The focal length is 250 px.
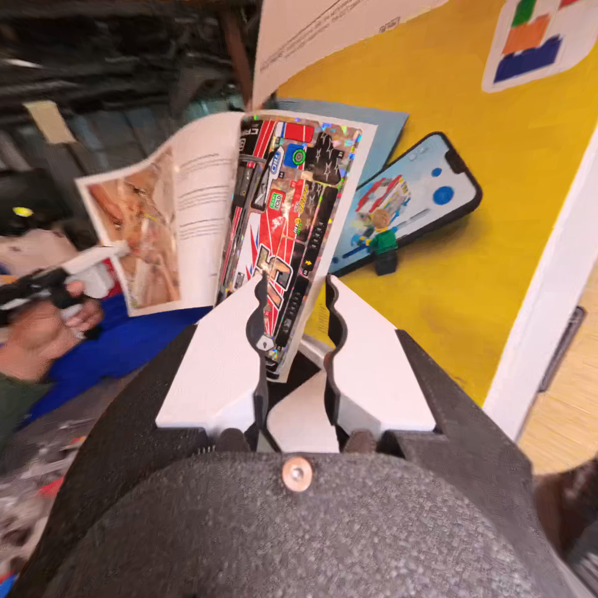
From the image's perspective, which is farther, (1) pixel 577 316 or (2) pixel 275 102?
(2) pixel 275 102

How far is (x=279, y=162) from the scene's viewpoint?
0.155m

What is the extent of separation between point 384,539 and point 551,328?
0.099 metres

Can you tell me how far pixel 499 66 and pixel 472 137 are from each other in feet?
0.078

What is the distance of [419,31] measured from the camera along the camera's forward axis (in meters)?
0.118

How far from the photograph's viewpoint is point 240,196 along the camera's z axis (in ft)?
0.573

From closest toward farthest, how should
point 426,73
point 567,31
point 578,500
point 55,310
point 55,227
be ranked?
point 567,31
point 426,73
point 578,500
point 55,310
point 55,227

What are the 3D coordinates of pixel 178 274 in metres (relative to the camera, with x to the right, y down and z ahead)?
(-0.130, -0.026, 0.271)

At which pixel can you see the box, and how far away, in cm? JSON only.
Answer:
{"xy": [453, 194], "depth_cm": 11.2}

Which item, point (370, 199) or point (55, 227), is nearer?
point (370, 199)

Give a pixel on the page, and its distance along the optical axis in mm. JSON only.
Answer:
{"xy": [155, 226], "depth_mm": 309}

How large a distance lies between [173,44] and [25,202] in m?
4.108

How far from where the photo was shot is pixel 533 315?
3.71 inches

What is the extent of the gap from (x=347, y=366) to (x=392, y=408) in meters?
0.017

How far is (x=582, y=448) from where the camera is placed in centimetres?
9.8

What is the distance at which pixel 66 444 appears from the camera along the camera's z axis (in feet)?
1.163

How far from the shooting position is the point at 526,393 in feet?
0.332

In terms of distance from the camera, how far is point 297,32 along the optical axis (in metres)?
0.200

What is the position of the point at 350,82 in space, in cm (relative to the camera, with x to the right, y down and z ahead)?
(3.0, -12.8, 14.8)
